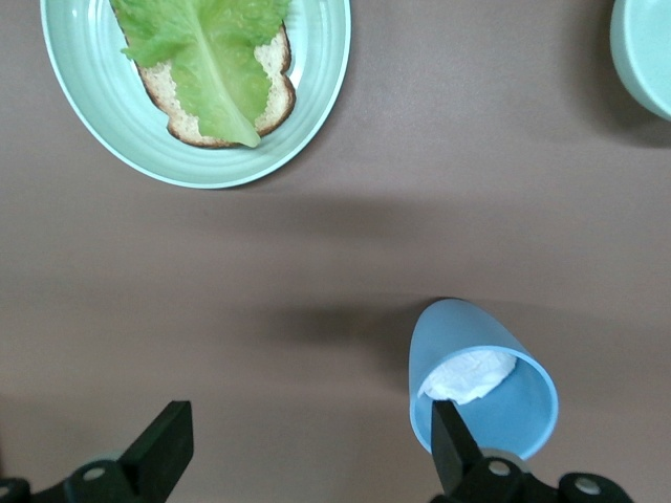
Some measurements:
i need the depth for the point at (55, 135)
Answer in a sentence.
The depth is 30.6 cm.
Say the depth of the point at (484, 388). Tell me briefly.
Roughly 28.0 cm from the viewpoint.
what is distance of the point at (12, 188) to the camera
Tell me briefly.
Somewhere near 31.9 cm.
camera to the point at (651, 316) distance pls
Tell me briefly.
Roughly 30.2 cm.
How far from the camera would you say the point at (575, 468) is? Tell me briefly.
Maybe 34.1 cm.
